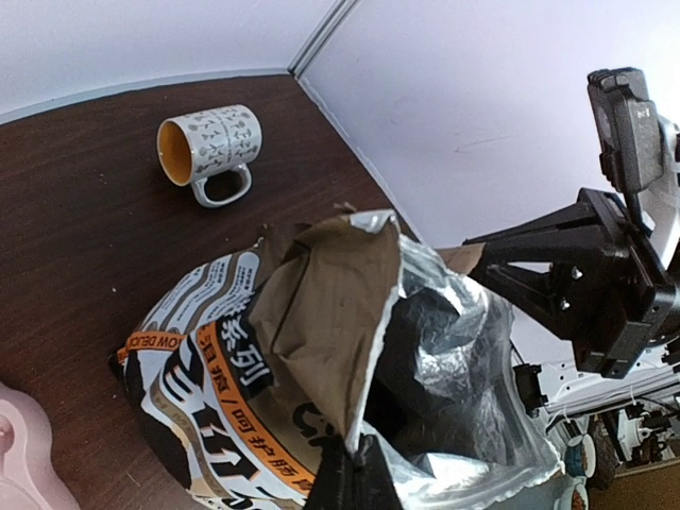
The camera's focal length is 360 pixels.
Query: Between the spot at pixel <139, 377> and the spot at pixel <207, 106>, how much farther out is the latter? A rough figure will do.
Result: 0.32 meters
Query: I need to know: is the spot at pixel <171, 445> nearer the camera than the spot at pixel <295, 421> is? Write 1 for yes and 0 for no.
Result: 0
Query: camera to the spot at pixel <589, 440> distance pls
A rough figure will do.
Result: 0.68 meters
Query: Depth to the spot at pixel <615, 279>, please. A rough figure will do.
Result: 0.14 meters
Query: Camera distance of the spot at pixel <105, 356>? A rough figure will do.
Result: 0.29 meters
